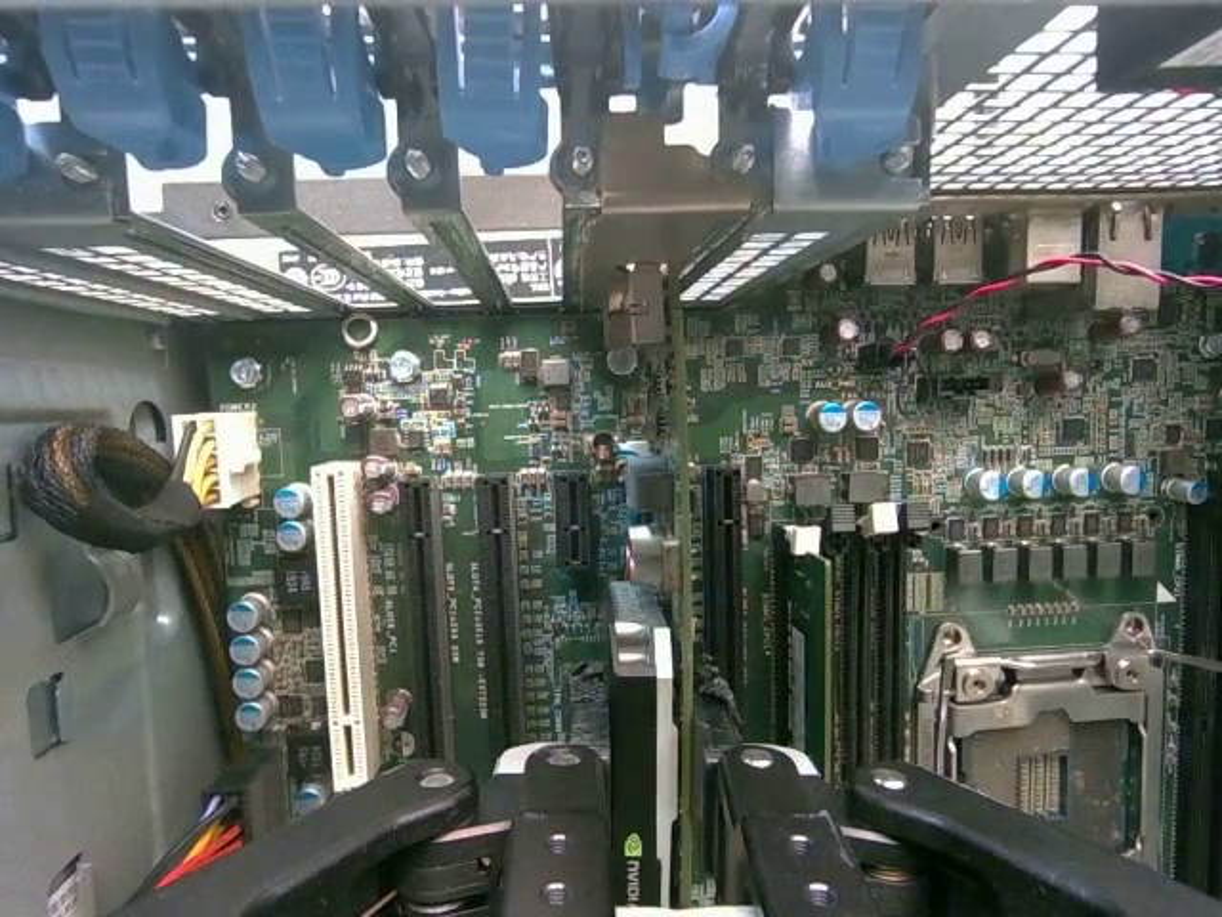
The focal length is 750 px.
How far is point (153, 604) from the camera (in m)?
0.182
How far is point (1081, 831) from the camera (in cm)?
22.0
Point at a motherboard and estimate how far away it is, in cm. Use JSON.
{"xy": [930, 545], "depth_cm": 21.3}
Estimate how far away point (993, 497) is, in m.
0.204
